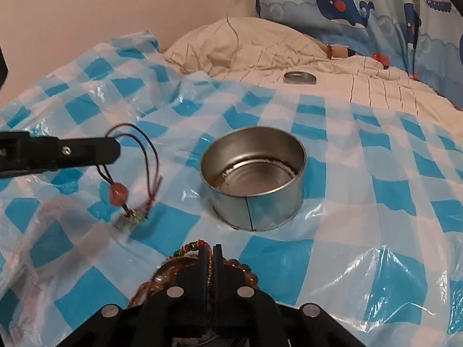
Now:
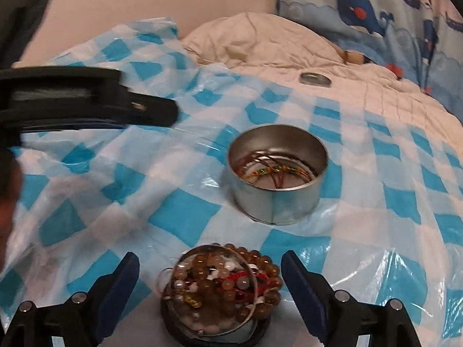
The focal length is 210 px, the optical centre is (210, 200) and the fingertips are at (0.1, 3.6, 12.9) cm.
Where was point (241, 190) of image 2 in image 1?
[217, 199]
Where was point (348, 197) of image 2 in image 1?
[334, 195]
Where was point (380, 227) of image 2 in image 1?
[369, 224]
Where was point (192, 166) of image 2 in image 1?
[171, 179]
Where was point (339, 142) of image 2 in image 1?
[323, 139]
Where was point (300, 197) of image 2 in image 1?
[279, 200]
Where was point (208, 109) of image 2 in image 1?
[187, 120]
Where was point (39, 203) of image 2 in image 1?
[31, 226]
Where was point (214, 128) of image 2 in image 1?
[192, 138]
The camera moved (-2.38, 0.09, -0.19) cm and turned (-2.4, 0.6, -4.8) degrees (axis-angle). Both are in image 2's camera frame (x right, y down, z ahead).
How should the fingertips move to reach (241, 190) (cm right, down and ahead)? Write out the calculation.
Same point in image 1: (217, 199)
Lens distortion: small
Corrected for the turn = (217, 199) rotated by (2.4, -0.6, 4.8) degrees = (215, 191)
Parallax in x = 215 - 241 = -26 px
Pixels from centre = 215 - 210 = 5 px
Depth = (focal length * move right - pixels from centre * move ahead) / parallax = (210 * (-2.38) - 5 * (-0.19)) / (-26) = (-499.8 - (-0.95)) / (-26) = -498.85 / (-26) = 19.2 cm
Right of the camera = (x - centre x) * depth / focal length = (241 - 210) * 19.2 / 210 = 2.8 cm
Down from the camera = (y - centre y) * depth / focal length = (190 - 200) * 19.2 / 210 = -0.9 cm
From the fingertips = (right, down, depth) - fingertips = (2.8, -0.9, 19.2) - (0.1, 3.6, 12.9) = (2.7, -4.5, 6.3) cm
Is that point where the fingertips would close? no
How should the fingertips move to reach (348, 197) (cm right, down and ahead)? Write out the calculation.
Same point in image 1: (334, 195)
Lens distortion: too large to triangulate
Depth by eye: about 18.6 cm
Right of the camera: about 14.6 cm
Down from the camera: about -0.3 cm
From the fingertips = (right, down, depth) - fingertips = (14.6, -0.3, 18.6) - (0.1, 3.6, 12.9) = (14.5, -3.9, 5.7) cm
Is that point where the fingertips would close? no
